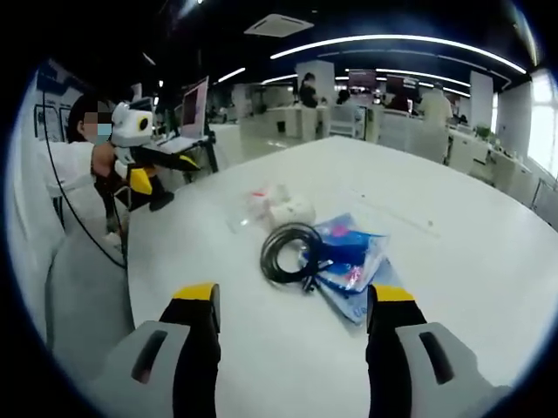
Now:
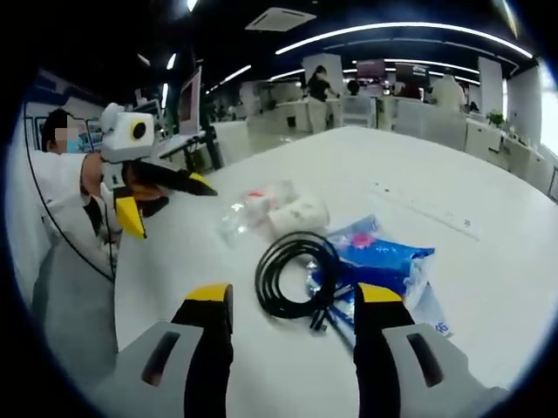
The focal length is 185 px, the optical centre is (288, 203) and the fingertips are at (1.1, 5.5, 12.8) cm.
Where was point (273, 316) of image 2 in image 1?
[273, 283]
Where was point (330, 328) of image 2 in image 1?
[316, 290]
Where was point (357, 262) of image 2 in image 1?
[334, 243]
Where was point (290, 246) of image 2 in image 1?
[286, 233]
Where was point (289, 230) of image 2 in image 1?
[285, 221]
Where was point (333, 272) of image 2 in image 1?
[317, 251]
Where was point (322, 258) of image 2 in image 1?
[310, 242]
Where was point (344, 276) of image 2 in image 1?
[325, 253]
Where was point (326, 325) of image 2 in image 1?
[313, 288]
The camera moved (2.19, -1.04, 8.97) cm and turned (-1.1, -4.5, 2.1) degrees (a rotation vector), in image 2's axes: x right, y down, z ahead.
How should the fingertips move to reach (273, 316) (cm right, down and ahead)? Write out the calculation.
Match in image 1: (273, 283)
Lens distortion: too large to triangulate
Estimated depth ≈ 18.7 cm
Right of the camera ≈ -1.8 cm
Down from the camera ≈ 13.2 cm
Offset = (right, down, depth) - fingertips = (-1.8, 13.2, 18.7) - (1.1, 5.5, 12.8) = (-2.9, 7.7, 5.9) cm
If I closed now, would that point be between the fingertips? no
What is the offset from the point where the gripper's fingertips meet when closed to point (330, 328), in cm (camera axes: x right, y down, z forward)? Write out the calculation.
Match in image 1: (316, 290)
Lens distortion: too large to triangulate
Estimated depth ≈ 16.5 cm
Right of the camera ≈ 4.5 cm
Down from the camera ≈ 13.7 cm
Offset = (right, down, depth) - fingertips = (4.5, 13.7, 16.5) - (1.1, 5.5, 12.8) = (3.4, 8.2, 3.7) cm
If I closed now, would that point be between the fingertips? no
